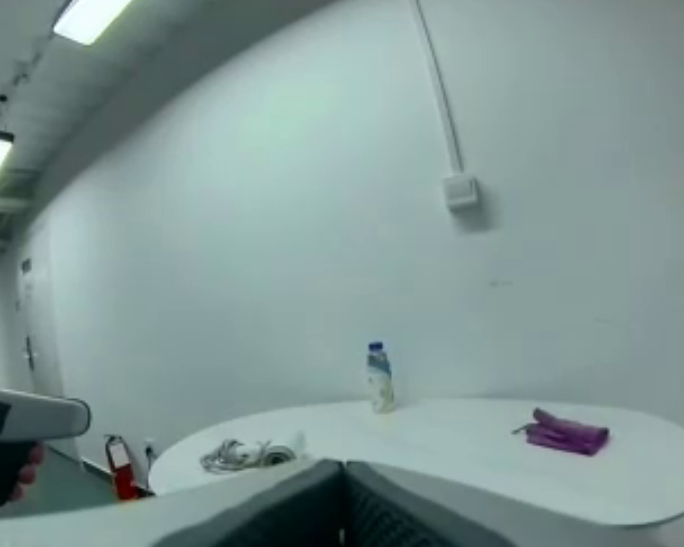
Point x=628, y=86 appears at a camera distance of seventy-four centimetres.
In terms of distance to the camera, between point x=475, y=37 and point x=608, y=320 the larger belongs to point x=475, y=37.
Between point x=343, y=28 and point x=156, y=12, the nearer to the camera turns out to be point x=343, y=28.
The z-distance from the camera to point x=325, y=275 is one hundred eighteen centimetres.
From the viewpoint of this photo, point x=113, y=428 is one hundred ninety-five centimetres away.
